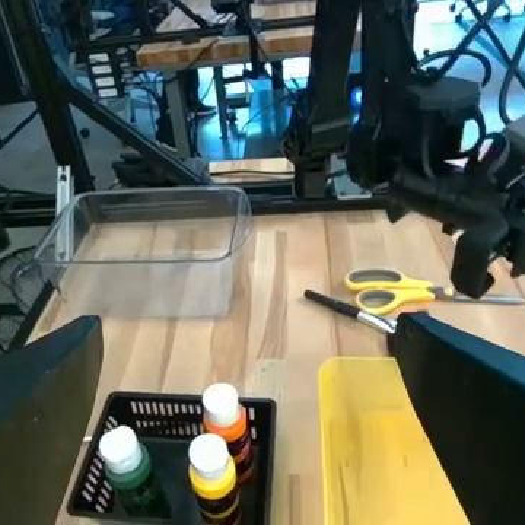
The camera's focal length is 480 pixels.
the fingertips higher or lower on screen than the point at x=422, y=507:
higher
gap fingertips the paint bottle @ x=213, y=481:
26.3 cm
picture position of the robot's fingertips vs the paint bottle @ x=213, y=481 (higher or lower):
higher
